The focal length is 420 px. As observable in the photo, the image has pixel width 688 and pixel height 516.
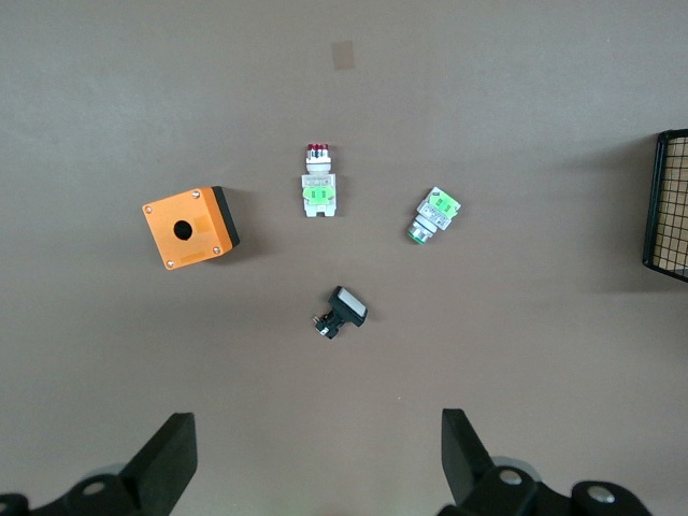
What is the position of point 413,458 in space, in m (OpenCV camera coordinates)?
(0.093, 0.277, 0.586)

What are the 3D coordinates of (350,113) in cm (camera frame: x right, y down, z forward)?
(0.4, -17.2, 47.8)

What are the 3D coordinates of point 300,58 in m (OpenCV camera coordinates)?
(-0.053, -0.230, 0.466)

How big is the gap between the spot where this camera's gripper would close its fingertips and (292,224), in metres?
0.370

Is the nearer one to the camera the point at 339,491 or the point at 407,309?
the point at 407,309

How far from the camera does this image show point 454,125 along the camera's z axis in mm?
476

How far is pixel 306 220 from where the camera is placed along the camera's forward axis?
511mm

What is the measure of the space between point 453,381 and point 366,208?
25.8cm

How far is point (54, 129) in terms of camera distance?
49.9 cm

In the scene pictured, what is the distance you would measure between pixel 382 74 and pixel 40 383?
0.621 m

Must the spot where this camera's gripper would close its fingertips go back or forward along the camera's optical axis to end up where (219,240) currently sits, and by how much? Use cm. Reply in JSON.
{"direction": "forward", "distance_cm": 29.4}

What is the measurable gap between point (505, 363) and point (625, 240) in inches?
8.24

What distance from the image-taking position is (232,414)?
0.583m

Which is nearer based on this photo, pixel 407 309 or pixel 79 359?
pixel 407 309

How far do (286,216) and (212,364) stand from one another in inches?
9.07

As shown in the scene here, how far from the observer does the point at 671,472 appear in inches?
22.47

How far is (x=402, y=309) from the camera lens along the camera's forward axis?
53.3cm

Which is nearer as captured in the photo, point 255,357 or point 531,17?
point 531,17

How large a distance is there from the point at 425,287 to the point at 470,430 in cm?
39.7

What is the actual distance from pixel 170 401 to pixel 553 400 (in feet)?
1.722

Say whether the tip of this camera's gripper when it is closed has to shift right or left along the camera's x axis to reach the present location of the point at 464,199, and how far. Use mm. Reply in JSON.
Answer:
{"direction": "right", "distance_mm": 150}

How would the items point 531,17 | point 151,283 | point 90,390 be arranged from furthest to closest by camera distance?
point 90,390
point 151,283
point 531,17

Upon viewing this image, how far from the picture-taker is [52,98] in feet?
1.608

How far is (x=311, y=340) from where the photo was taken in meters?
0.549

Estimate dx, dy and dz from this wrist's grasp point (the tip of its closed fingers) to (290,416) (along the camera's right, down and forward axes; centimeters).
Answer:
(-6.8, 15.2, 41.4)

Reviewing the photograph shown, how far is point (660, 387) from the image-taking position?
0.541m

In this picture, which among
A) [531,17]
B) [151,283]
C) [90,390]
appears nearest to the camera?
[531,17]
